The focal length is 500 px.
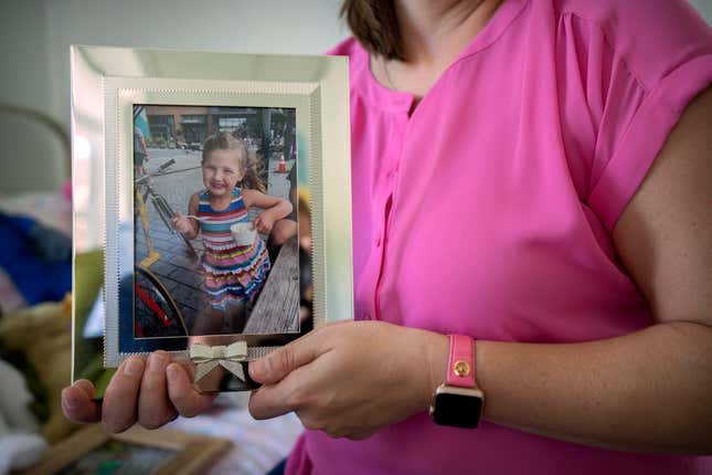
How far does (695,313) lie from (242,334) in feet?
1.44

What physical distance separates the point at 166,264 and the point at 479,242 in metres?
0.33

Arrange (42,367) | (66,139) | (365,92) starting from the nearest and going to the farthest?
(365,92) < (42,367) < (66,139)

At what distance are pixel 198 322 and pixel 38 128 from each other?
206cm

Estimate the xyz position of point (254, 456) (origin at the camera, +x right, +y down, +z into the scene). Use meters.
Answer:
(-0.25, 0.53, 1.22)

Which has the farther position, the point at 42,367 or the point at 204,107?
the point at 42,367

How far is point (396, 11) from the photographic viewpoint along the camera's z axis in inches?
28.5

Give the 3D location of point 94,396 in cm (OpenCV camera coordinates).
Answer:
(-27, 16, 52)

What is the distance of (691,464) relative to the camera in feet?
1.81

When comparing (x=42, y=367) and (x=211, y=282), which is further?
(x=42, y=367)

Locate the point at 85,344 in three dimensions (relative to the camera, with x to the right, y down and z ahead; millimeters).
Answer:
(-282, 111, 519)

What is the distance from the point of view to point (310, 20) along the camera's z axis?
71.3 inches

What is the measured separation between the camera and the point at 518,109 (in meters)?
0.55

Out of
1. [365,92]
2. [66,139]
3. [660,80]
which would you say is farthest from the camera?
[66,139]

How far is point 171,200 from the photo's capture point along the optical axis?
53 centimetres

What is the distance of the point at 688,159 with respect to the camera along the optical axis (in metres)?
0.45

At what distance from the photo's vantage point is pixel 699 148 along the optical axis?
0.45 metres

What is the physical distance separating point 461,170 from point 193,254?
1.01 ft

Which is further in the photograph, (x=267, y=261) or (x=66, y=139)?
(x=66, y=139)

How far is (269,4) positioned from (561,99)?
61.6 inches

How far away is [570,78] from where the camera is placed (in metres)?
0.52

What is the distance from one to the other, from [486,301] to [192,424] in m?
1.07

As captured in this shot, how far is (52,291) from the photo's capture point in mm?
1673
